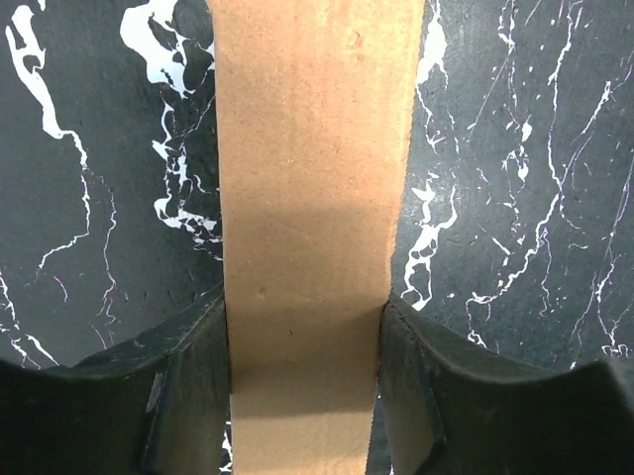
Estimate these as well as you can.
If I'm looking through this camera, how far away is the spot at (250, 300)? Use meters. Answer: Roughly 0.116 meters.
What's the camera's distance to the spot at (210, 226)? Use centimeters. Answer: Around 20.1 centimeters.
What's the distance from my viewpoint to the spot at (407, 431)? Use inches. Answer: That's 3.7 inches.
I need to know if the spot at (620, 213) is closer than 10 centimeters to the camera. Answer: No
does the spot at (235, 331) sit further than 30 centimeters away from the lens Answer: No
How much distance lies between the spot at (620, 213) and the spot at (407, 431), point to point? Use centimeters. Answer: I get 22.3 centimeters.
